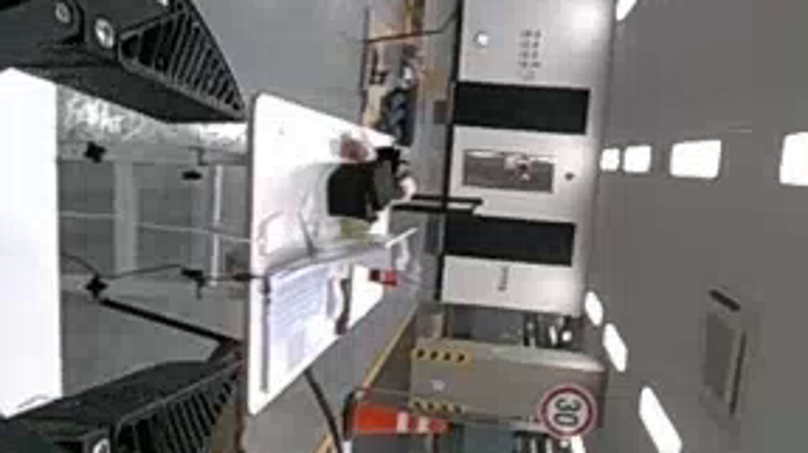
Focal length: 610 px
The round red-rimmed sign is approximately 0.47 meters in width.
